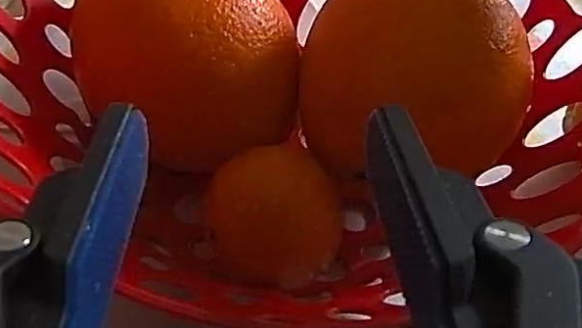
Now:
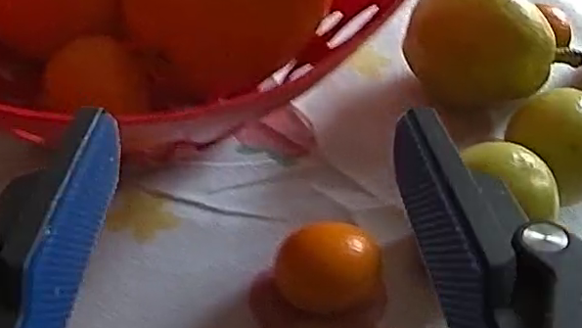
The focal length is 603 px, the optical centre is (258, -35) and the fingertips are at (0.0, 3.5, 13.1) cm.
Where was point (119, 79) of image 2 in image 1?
[307, 202]
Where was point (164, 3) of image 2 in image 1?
[354, 106]
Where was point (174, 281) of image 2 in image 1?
out of view
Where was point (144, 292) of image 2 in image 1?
out of view
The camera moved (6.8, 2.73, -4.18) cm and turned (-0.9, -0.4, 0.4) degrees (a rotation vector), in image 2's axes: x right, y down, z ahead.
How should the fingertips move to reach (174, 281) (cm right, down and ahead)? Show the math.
Match in image 1: out of view, so can't triangulate
Depth by eye ≈ 18.9 cm
Right of the camera ≈ -2.9 cm
Down from the camera ≈ 11.1 cm
From the fingertips = (right, down, depth) - fingertips = (-2.9, 11.1, 18.9) - (0.0, 3.5, 13.1) = (-2.9, 7.6, 5.8) cm
If I closed now, would that point be between the fingertips? no
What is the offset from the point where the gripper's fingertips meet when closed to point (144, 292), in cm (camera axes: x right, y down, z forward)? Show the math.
Match in image 1: out of view, so can't triangulate
Depth by eye ≈ 18.4 cm
Right of the camera ≈ -3.9 cm
Down from the camera ≈ 11.3 cm
From the fingertips = (right, down, depth) - fingertips = (-3.9, 11.3, 18.4) - (0.0, 3.5, 13.1) = (-3.9, 7.8, 5.3) cm
If I closed now, would that point be between the fingertips? no
